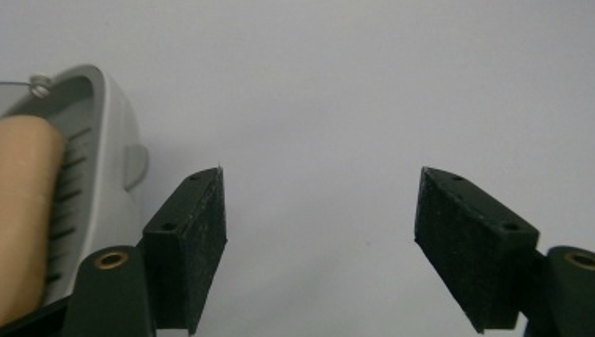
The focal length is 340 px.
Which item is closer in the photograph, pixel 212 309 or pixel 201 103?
pixel 212 309

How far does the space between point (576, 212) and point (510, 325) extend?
0.170 metres

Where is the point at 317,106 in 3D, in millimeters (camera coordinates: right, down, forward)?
(13, -41, 229)

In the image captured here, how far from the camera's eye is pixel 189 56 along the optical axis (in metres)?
0.248

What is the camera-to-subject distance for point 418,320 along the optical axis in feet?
0.516

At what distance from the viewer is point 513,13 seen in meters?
0.318

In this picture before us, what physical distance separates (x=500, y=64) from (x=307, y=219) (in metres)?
0.209

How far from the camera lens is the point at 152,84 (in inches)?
8.97

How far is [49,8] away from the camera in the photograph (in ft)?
0.874

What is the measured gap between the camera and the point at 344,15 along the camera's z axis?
0.294 metres

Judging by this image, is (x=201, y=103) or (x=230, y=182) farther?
(x=201, y=103)

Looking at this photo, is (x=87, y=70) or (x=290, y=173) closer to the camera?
(x=87, y=70)

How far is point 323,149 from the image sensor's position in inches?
8.23

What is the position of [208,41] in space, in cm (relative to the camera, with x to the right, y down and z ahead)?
(-6.8, -9.6, 25.9)

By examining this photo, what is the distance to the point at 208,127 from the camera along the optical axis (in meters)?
0.211

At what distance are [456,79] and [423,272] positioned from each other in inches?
6.13

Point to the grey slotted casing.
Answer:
(103,141)

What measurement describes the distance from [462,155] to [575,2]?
252 mm
